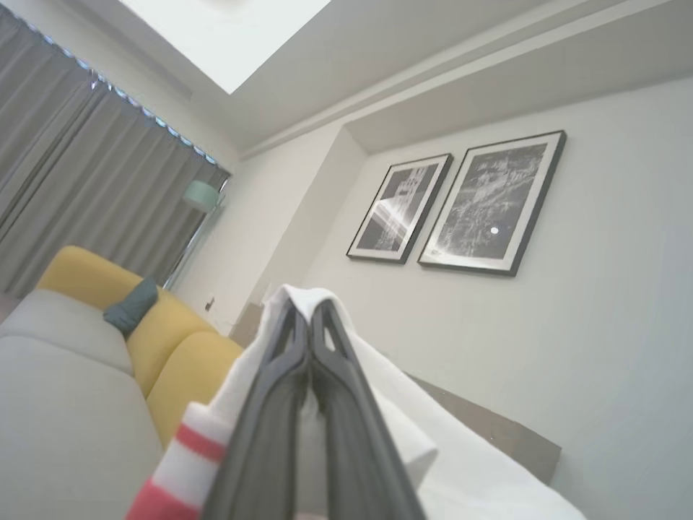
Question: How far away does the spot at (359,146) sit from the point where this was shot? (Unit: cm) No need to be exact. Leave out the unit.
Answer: 243

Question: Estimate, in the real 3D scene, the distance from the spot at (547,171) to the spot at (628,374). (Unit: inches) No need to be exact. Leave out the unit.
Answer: 31

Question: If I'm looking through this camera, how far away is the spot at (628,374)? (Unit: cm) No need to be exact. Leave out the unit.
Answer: 92

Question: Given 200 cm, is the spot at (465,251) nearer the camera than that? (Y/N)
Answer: Y

